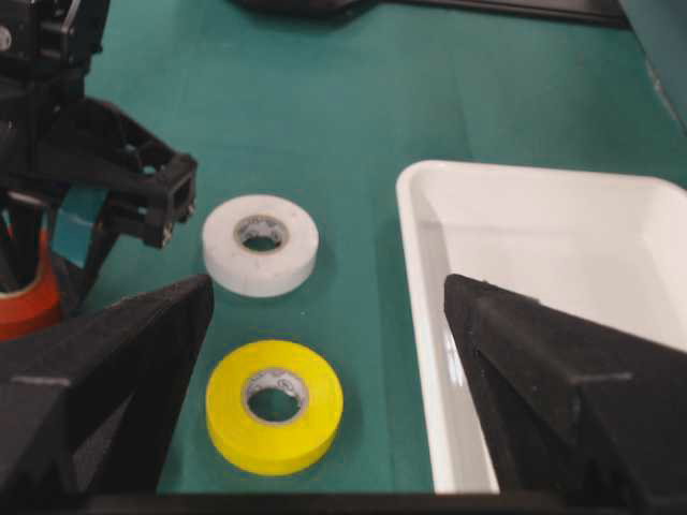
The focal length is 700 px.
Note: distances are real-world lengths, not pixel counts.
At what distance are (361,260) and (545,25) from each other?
40.8cm

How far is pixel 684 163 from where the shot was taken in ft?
1.93

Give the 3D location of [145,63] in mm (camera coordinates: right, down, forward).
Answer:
(-160, -169, 578)

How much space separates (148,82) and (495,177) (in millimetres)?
287

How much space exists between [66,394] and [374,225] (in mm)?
405

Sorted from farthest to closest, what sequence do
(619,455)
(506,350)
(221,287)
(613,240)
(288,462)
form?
(613,240) → (221,287) → (288,462) → (506,350) → (619,455)

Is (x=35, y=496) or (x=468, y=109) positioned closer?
(x=35, y=496)

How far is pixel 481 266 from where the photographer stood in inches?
18.61

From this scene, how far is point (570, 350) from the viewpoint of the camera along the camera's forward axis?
100mm

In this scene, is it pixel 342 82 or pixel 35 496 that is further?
pixel 342 82

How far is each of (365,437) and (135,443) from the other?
267 millimetres

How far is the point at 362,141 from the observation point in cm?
54.8

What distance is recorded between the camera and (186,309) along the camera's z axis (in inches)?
5.38

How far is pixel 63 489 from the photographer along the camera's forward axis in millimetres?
92

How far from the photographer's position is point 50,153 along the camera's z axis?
11.40 inches

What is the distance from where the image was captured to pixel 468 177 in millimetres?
479

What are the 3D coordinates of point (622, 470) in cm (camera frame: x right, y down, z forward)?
(3.2, 2.3, 7.8)

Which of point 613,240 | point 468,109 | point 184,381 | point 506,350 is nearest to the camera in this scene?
point 506,350

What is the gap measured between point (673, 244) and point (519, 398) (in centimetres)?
42.3

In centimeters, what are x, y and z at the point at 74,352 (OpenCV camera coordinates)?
(-3.8, 1.2, 10.1)

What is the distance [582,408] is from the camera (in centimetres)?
8.6

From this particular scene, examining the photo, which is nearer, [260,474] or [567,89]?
[260,474]

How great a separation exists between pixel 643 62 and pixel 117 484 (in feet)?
2.35
